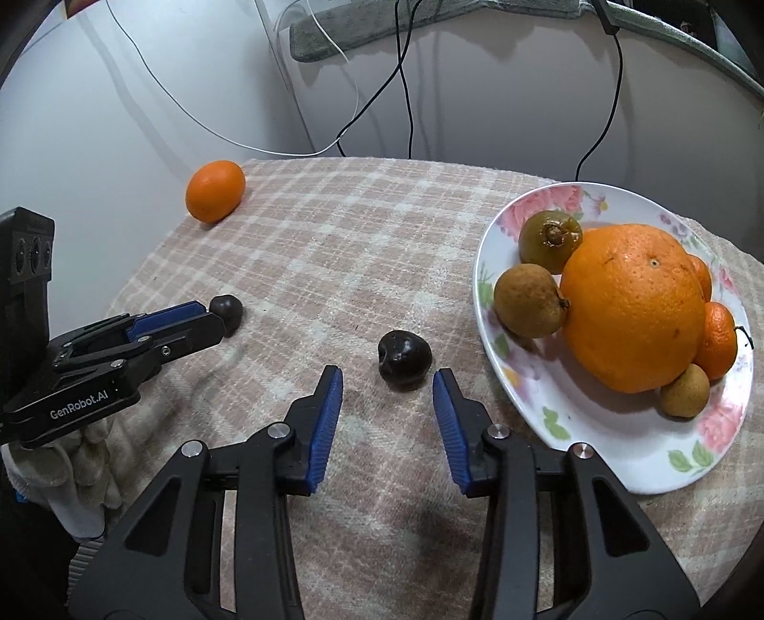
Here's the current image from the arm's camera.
Question: Sliding the small dark fruit @ (x=404, y=352) straight sideways in the image until it meets the orange @ (x=216, y=186), which direction would it travel: right or left?
Answer: left

Question: Splitting the picture with one vertical line so the small dark fruit @ (x=404, y=352) and the orange @ (x=216, y=186) land on different sides, which side gets the small dark fruit @ (x=404, y=352): left or right?
Answer: right

Question: If the photo were rotated a quarter turn counterclockwise, would the floral white plate @ (x=579, y=418) end up nearer the bottom or top?
Answer: top

